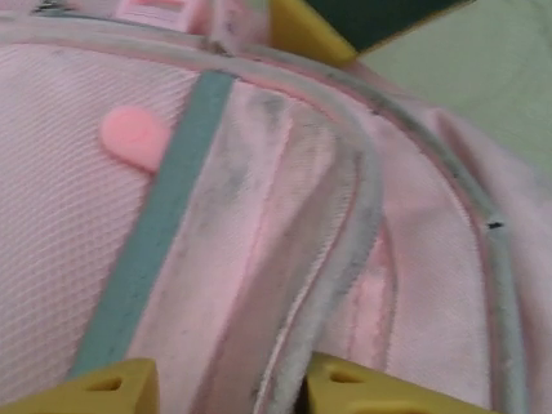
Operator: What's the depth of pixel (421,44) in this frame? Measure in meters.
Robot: 0.27 m
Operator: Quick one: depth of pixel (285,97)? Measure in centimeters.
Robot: 12 cm
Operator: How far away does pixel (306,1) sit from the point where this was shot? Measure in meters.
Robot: 0.13 m
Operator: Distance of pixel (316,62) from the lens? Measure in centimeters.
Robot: 13 cm
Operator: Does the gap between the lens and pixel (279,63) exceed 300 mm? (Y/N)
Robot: N
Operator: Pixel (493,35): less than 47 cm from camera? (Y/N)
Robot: Y
